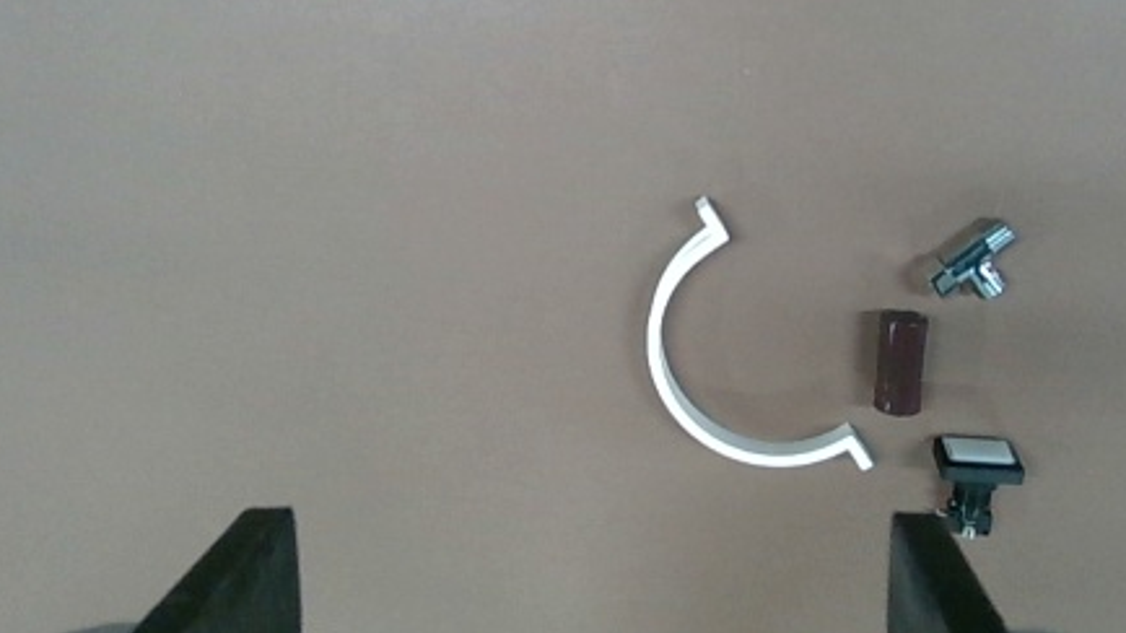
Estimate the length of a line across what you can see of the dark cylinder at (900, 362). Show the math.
Actual size ≈ 6.3 cm
Edges: (896, 414), (904, 313)
Size in the image = √((904 − 896)² + (414 − 313)²) = 101 px
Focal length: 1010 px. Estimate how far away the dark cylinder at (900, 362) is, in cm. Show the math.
Distance from the camera = focal length × actual size / size in the image = 1010 × 6.3 / 101 = 63.0 cm
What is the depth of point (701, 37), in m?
0.620
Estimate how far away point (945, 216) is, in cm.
62.8
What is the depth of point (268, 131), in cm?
64.7
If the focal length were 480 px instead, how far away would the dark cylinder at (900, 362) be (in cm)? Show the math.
Distance from the camera = focal length × actual size / size in the image = 480 × 6.3 / 101 = 29.9 cm
